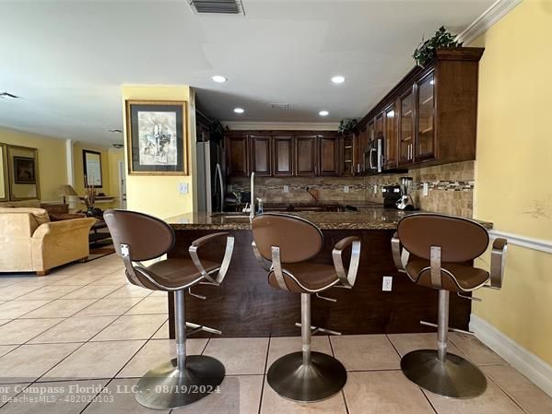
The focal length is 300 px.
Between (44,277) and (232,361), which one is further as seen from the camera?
(44,277)

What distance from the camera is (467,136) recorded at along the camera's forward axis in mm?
2097

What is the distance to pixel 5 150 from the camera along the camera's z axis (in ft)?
22.1

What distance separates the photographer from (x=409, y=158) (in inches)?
102

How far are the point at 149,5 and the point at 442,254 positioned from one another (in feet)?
7.71

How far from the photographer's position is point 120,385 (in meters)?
1.84

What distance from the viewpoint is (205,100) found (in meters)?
4.08

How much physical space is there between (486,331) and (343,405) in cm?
128

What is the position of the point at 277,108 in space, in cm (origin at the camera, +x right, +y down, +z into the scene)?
(5, -144, 439)

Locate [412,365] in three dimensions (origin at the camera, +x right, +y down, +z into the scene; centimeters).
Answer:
(87, 100, 179)

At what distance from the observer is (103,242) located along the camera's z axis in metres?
6.75

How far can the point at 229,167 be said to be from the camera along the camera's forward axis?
5319mm

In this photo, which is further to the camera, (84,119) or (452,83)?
(84,119)

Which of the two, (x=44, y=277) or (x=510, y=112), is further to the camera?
(x=44, y=277)

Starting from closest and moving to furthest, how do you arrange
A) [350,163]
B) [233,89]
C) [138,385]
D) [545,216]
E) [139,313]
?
[545,216], [138,385], [139,313], [233,89], [350,163]

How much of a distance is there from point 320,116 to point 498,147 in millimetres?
3277

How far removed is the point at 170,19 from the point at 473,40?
2230 mm

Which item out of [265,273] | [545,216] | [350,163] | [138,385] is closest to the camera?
[545,216]

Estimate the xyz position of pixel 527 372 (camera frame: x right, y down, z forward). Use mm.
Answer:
(1504, 991, 1623)

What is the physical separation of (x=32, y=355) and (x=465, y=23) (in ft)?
12.5

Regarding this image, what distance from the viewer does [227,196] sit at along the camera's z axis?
521 cm

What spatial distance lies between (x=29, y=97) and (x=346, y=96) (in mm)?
4168

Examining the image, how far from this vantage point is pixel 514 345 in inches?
68.8
